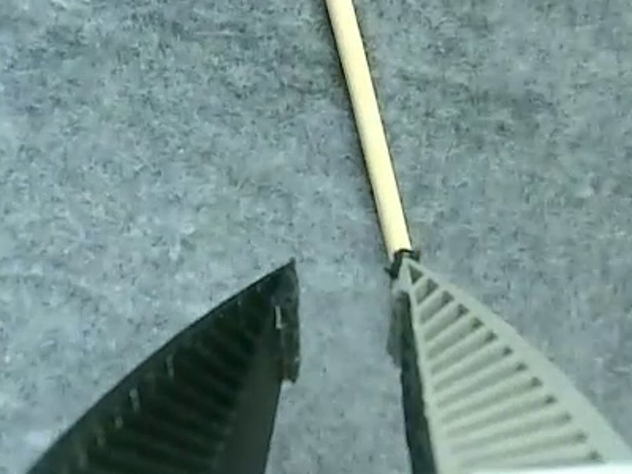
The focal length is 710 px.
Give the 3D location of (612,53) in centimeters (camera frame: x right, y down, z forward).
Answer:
(6.6, -4.1, 15.5)

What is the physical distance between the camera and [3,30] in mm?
153

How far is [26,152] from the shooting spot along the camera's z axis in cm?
15.9

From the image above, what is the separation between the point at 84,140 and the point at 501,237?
9.6cm

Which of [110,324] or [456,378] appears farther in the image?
[110,324]

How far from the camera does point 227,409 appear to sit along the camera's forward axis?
0.323 ft

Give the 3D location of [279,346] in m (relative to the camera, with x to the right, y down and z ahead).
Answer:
(-0.006, 0.018, 0.121)

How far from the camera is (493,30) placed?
15.4 centimetres

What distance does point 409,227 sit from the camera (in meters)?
0.164

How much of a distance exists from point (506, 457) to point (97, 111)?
113 millimetres

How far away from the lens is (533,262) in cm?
16.6

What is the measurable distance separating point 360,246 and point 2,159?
3.21 inches

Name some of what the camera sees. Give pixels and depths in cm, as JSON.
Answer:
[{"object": "stick", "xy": [347, 38], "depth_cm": 15.2}]

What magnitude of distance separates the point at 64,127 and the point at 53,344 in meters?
0.049

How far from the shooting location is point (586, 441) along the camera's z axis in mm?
86

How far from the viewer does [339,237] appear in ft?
0.537

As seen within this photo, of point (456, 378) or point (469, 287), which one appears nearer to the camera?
point (456, 378)
